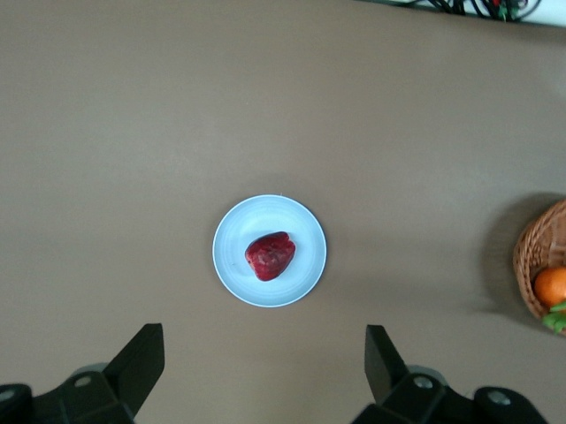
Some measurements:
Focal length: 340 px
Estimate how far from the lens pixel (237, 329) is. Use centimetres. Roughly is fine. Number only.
64
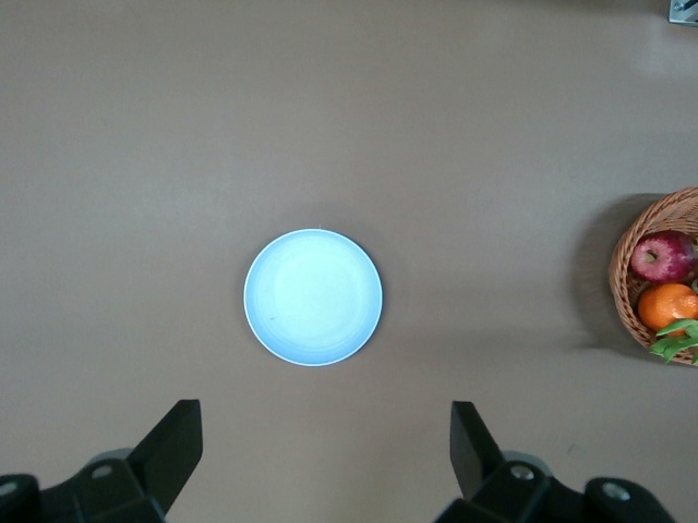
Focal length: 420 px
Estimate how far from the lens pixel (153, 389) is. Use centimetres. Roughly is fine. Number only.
64
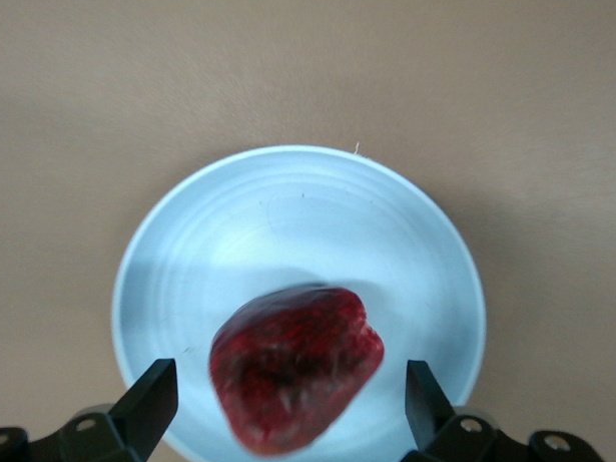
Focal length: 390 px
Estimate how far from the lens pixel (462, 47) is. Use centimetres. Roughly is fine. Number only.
20
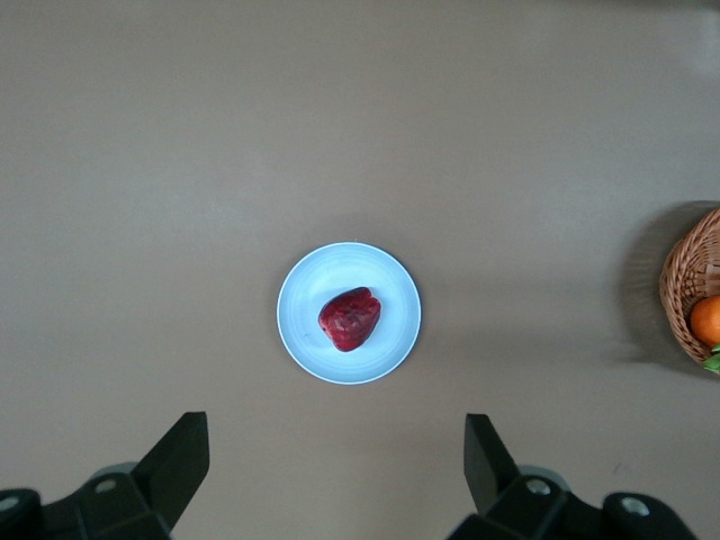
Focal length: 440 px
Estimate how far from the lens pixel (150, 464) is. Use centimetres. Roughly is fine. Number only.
12
